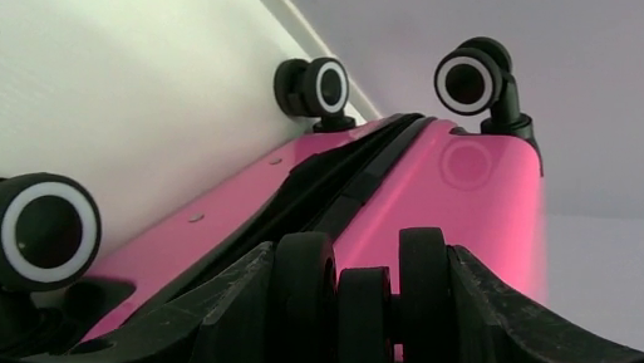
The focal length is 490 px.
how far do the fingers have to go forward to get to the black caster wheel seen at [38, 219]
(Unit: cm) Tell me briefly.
3.3 cm more.

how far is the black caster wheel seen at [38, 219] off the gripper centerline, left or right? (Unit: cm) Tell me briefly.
Estimate: 13.2 cm to the left.

